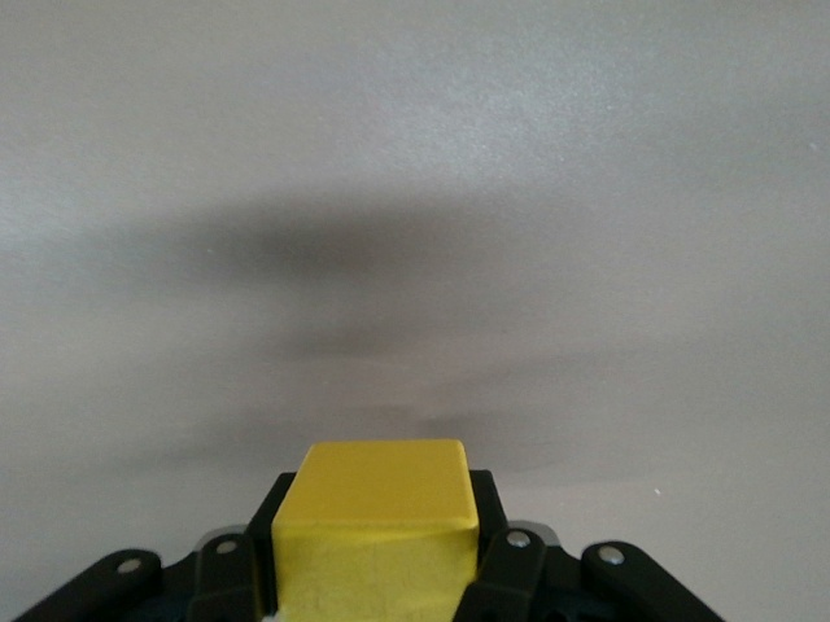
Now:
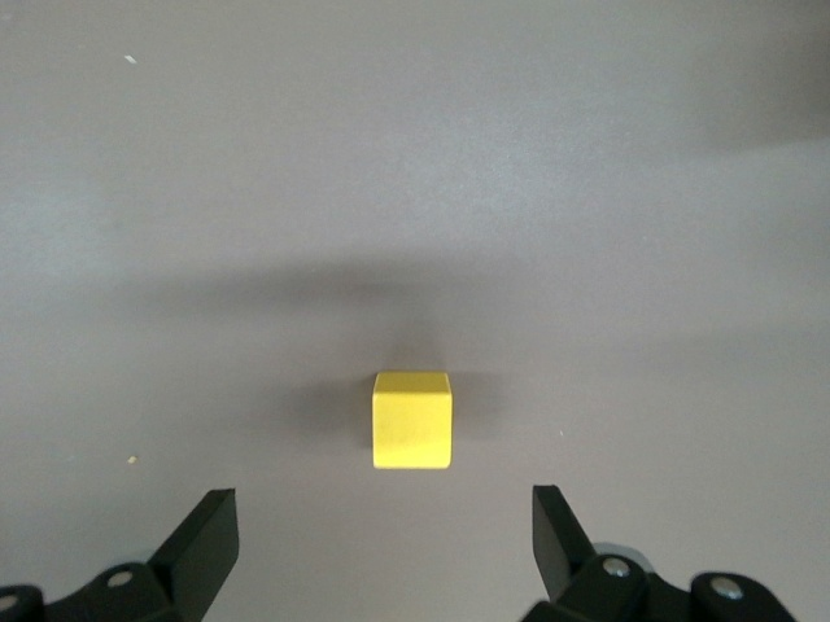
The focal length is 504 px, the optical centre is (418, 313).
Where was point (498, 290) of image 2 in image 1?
[543, 259]
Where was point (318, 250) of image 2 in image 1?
[207, 209]
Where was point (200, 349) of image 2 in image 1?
[29, 397]
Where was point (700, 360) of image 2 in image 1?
out of view
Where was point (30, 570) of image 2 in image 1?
out of view
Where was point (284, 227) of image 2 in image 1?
[140, 170]
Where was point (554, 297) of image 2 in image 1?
[646, 264]
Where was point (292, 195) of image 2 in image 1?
[144, 106]
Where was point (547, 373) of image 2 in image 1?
[635, 397]
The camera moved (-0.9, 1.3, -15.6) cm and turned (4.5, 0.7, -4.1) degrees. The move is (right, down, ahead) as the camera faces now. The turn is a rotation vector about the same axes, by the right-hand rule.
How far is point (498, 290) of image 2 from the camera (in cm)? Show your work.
Same point in image 1: (543, 259)
Lens distortion: small
Without the rotation = (543, 259) rotated by (-4.5, -0.7, 4.1) degrees = (538, 308)
Shift in x = 538 − 498 = 40 px
Pixels from centre = 538 − 418 = 120 px
Depth = (focal length × move right − pixels from centre × move ahead) / shift = (504 × (-0.9) − 120 × (-15.6)) / 40 = (-453.6 − (-1872)) / 40 = 1418.4 / 40 = 35.5 cm
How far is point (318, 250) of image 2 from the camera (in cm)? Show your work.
Same point in image 1: (207, 209)
Lens distortion: small
Without the rotation = (207, 209) rotated by (-4.5, -0.7, 4.1) degrees = (209, 234)
Shift in x = 209 − 318 = -109 px
Pixels from centre = 209 − 418 = -209 px
Depth = (focal length × move right − pixels from centre × move ahead) / shift = (504 × (-0.9) − (-209) × (-15.6)) / (-109) = (-453.6 − 3260.4) / (-109) = -3714 / (-109) = 34.1 cm
